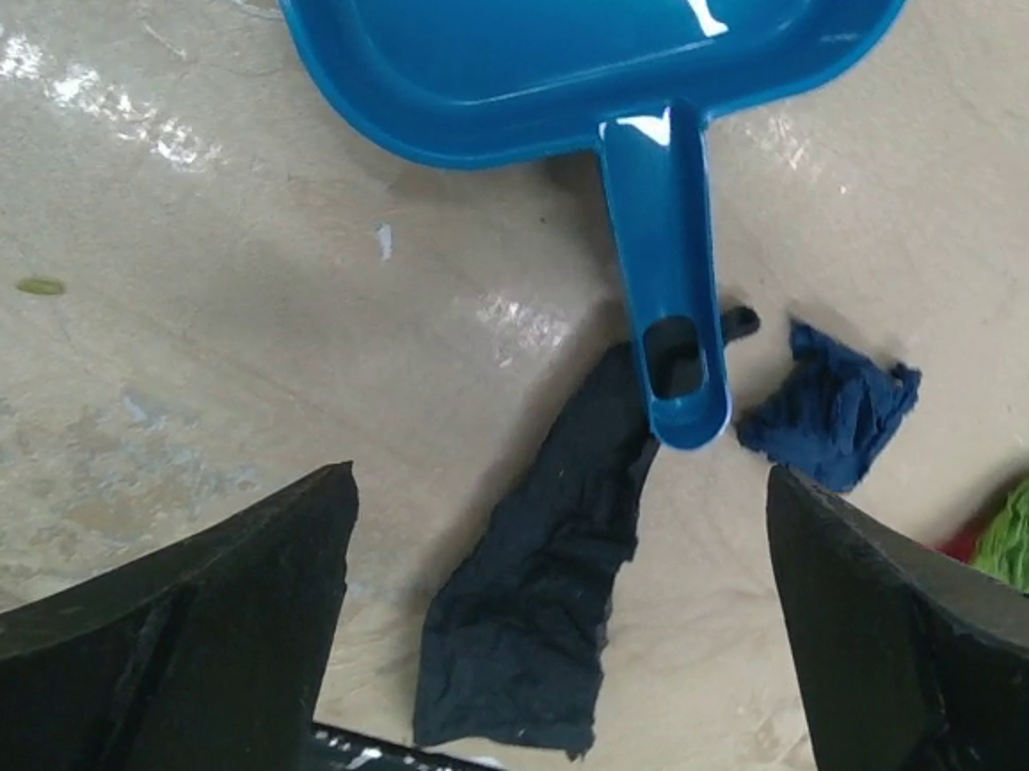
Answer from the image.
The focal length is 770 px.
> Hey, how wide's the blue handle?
~0.7 inches
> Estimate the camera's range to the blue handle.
~5.7 inches
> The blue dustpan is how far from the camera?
~6.0 inches
